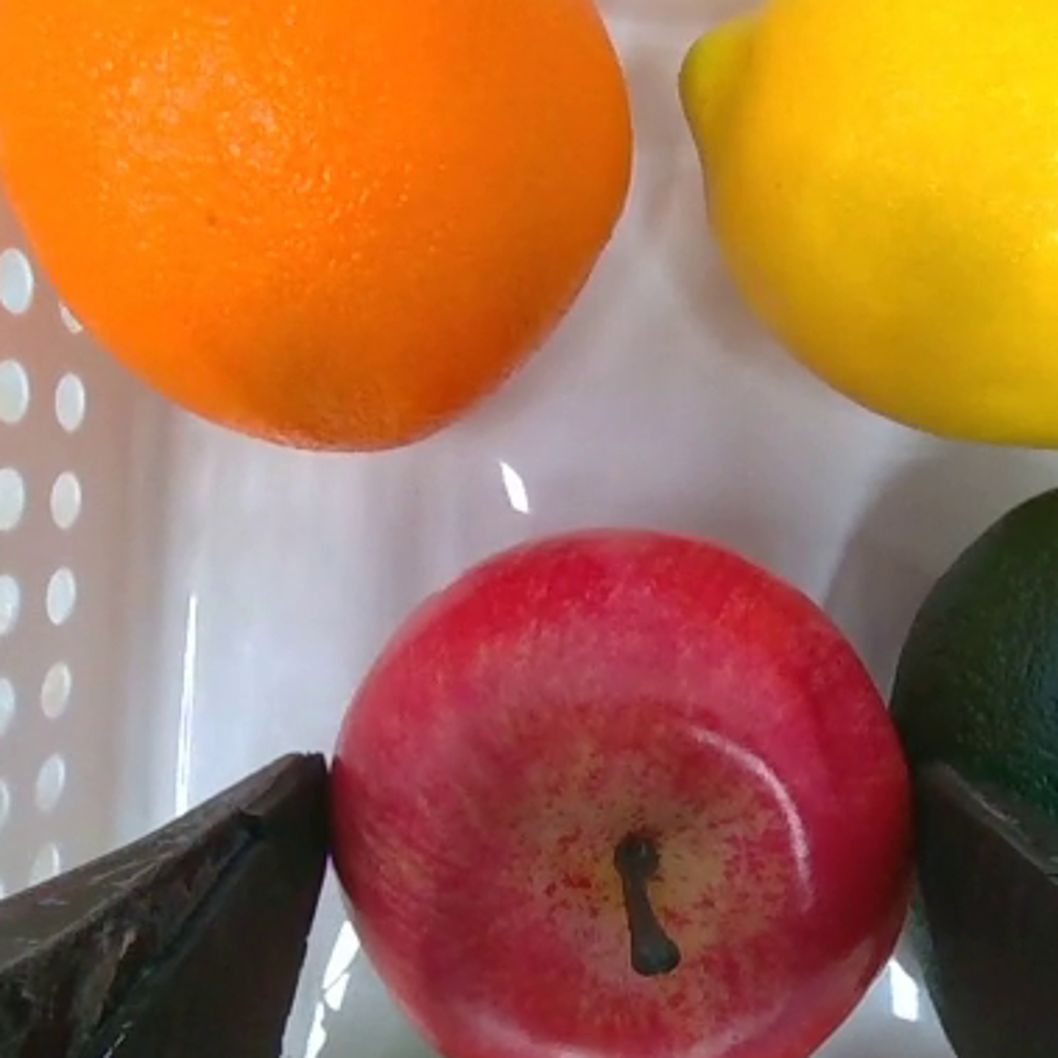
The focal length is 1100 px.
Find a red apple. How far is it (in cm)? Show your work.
Position in the image: (618, 774)
Edge pixels: (336, 824), (908, 824)
Size in the image = 908 - 336 = 572 px
Physical size ≈ 7.0 cm
Depth = focal length * physical size / size in the image = 1100 * 7.0 / 572 = 13.5 cm
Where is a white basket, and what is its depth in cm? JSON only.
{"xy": [60, 604], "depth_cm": 17.0}
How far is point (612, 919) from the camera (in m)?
0.12
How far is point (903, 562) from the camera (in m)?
0.19
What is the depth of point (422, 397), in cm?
13.8
